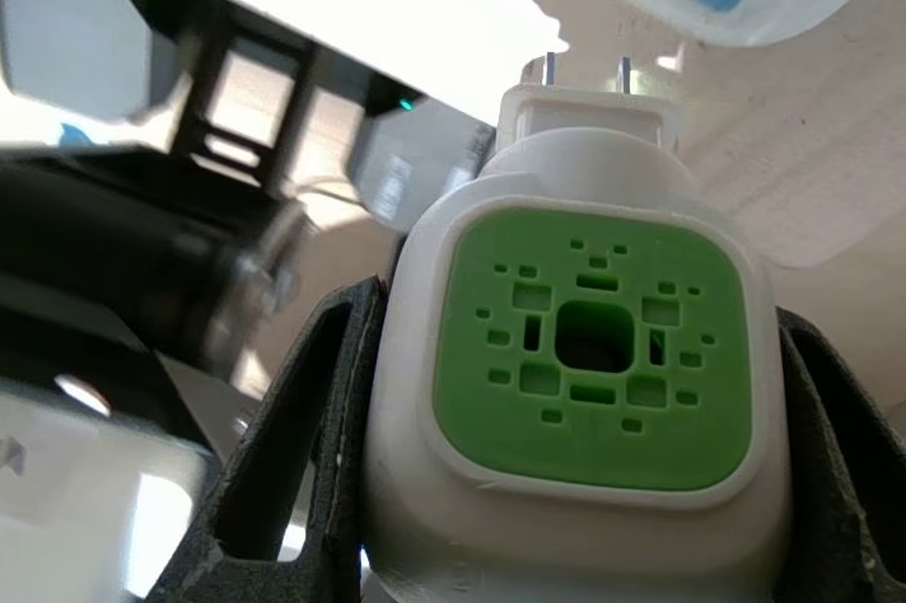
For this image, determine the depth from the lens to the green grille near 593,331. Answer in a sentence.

The green grille near 593,331 lies at roughly 10.8 centimeters from the camera.

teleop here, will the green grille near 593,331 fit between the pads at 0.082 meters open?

yes

